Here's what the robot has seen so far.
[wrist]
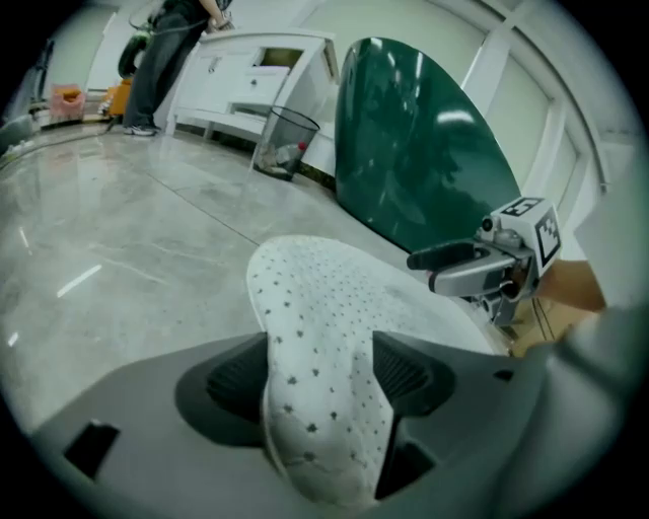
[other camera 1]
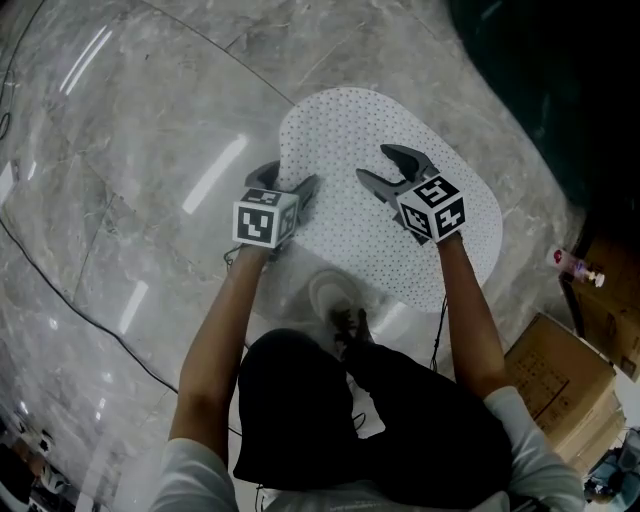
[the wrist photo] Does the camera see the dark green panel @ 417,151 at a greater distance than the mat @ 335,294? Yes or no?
yes
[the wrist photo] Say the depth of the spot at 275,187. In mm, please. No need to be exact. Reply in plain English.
The distance from the camera to the spot at 275,187 comes out to 458 millimeters.
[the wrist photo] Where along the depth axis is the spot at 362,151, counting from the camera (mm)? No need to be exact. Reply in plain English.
The depth at the spot at 362,151 is 457 millimeters.
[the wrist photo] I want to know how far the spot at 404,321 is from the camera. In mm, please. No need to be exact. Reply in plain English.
The depth at the spot at 404,321 is 191 millimeters.
